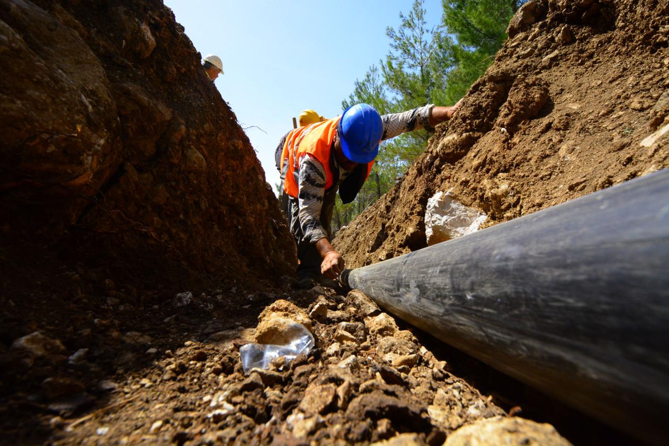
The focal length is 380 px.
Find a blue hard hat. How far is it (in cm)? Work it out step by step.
Location: (360, 133)
Endpoints: (360, 104), (360, 163)
Size in the image = 163 - 104 = 59 px
True size ~ 25.9 cm
Depth = focal length * true size / size in the image = 380 * 25.9 / 59 = 166.8 cm
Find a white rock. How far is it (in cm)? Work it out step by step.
Location: (449, 219)
Endpoints: (425, 219), (487, 217)
Size in the image = sqrt((487 - 425)**2 + (219 - 217)**2) = 62 px
True size ~ 26.4 cm
Depth = focal length * true size / size in the image = 380 * 26.4 / 62 = 161.8 cm
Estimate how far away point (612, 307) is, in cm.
56.0
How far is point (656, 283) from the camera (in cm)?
53.2
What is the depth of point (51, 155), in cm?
96.3
